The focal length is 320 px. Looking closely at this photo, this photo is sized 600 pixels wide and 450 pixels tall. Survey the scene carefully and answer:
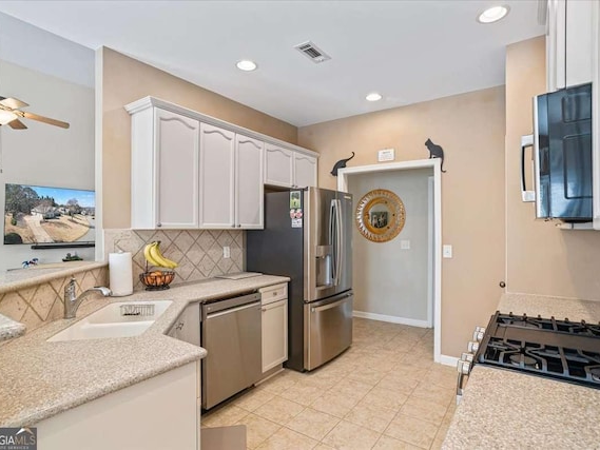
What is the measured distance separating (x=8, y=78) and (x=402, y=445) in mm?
5641

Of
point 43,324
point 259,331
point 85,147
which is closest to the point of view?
point 43,324

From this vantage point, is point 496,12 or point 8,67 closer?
point 496,12

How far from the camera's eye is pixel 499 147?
301 centimetres

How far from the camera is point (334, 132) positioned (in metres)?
4.07

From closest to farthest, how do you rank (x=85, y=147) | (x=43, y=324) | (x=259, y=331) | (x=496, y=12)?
(x=43, y=324) < (x=496, y=12) < (x=259, y=331) < (x=85, y=147)

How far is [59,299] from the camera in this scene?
1804 millimetres

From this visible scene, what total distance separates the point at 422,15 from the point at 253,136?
1776mm

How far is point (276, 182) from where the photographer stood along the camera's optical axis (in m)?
3.54

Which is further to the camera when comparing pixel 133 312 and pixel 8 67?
pixel 8 67

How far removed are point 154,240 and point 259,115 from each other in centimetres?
196

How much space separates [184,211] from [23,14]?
1.56m

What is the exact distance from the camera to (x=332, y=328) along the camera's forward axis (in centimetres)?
329

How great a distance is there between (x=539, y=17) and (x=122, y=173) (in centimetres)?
305

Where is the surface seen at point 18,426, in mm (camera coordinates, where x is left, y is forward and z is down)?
(710, 835, 508)

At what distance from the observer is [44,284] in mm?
1680

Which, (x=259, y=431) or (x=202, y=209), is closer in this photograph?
(x=259, y=431)

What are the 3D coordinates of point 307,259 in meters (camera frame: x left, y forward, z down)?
(-0.07, 3.04, 0.33)

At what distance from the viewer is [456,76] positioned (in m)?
2.87

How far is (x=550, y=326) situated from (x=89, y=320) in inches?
94.2

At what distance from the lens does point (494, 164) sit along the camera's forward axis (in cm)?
303

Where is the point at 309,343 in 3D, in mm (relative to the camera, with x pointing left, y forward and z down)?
(-92, 3063, 1115)

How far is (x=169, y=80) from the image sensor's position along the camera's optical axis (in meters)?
2.88
